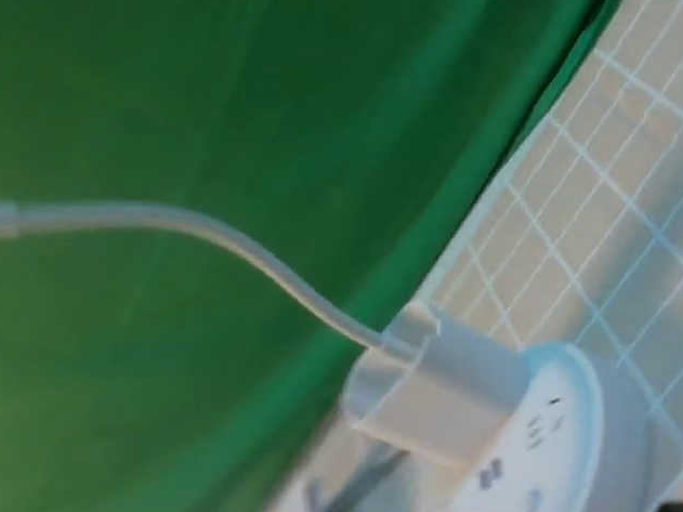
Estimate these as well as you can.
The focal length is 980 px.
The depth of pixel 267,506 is 28.6 inches.
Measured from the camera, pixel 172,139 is 24.8 inches away.
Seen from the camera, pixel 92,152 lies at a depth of 24.8 inches.
